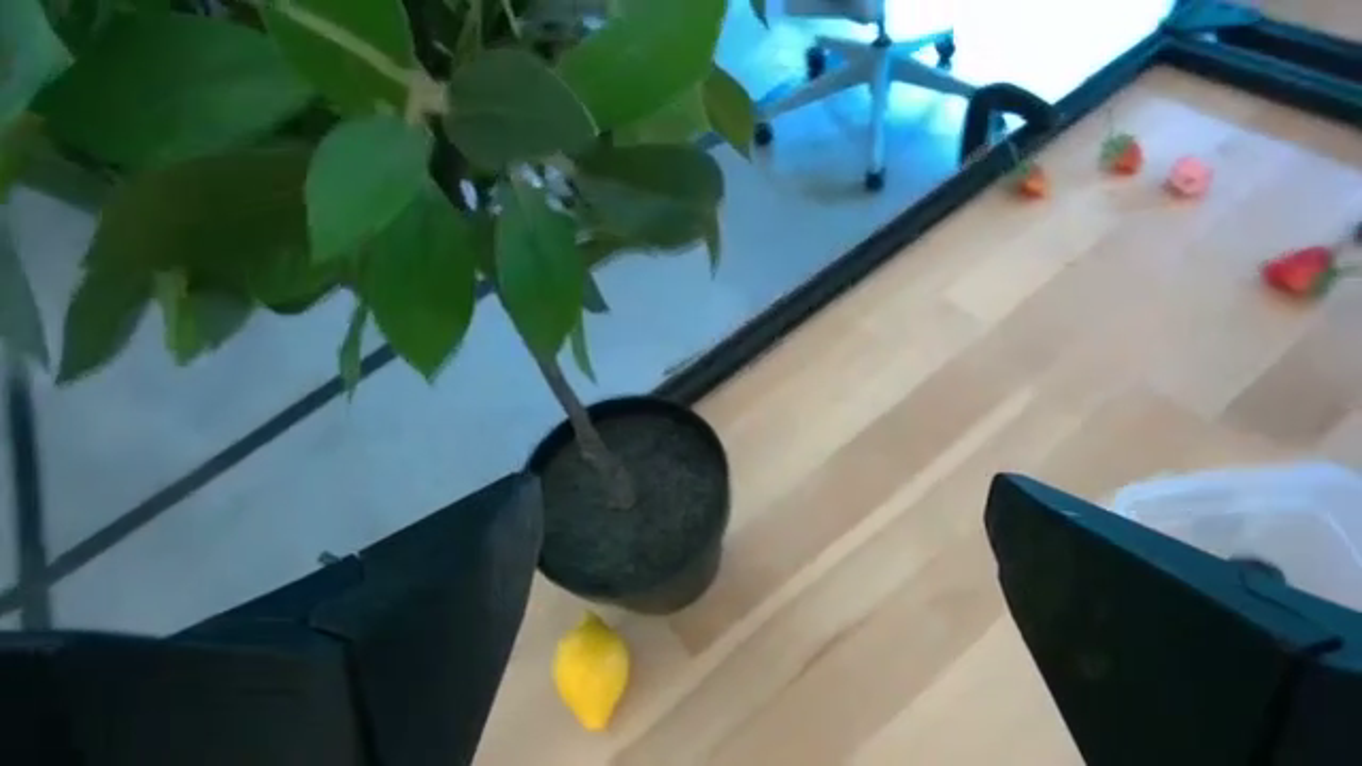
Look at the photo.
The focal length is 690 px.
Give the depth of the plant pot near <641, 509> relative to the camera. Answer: 15.3 in.
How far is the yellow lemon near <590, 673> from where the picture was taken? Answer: 15.7 in.
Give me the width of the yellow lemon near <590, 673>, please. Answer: 1.9 in.
